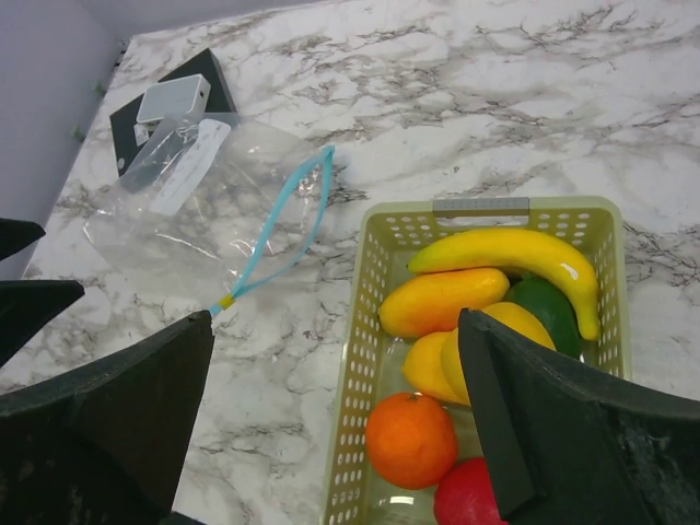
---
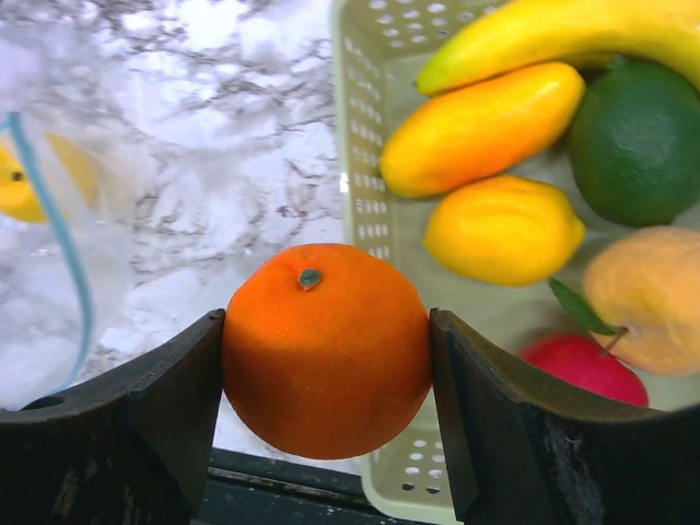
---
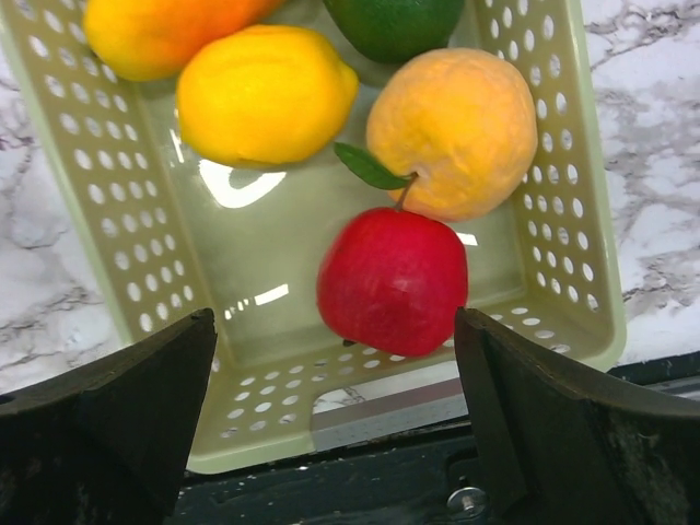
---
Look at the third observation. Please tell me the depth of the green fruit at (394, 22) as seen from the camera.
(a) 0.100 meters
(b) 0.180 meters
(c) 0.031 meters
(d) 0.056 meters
b
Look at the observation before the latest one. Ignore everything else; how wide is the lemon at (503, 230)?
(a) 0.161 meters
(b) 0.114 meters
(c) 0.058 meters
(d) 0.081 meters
d
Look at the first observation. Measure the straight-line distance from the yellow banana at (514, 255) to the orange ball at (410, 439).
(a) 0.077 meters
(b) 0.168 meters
b
